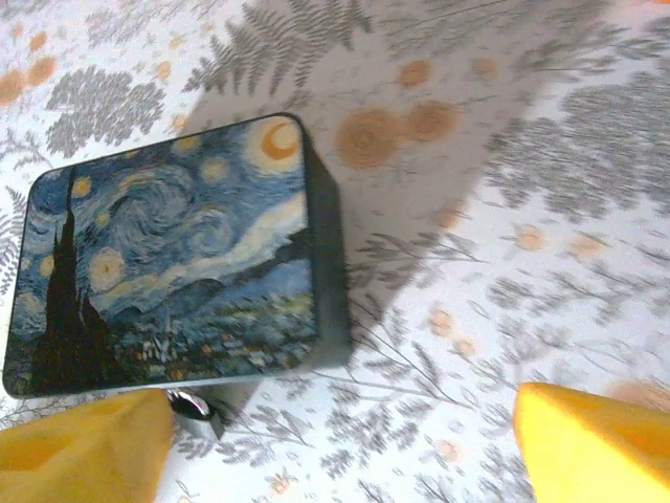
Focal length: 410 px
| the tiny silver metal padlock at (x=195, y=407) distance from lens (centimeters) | 23 |
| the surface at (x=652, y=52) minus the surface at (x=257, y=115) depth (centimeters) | -6 |
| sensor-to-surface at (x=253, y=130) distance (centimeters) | 21 |
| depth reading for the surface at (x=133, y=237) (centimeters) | 21 |
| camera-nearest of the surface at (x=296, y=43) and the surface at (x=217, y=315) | surface at (x=217, y=315) |
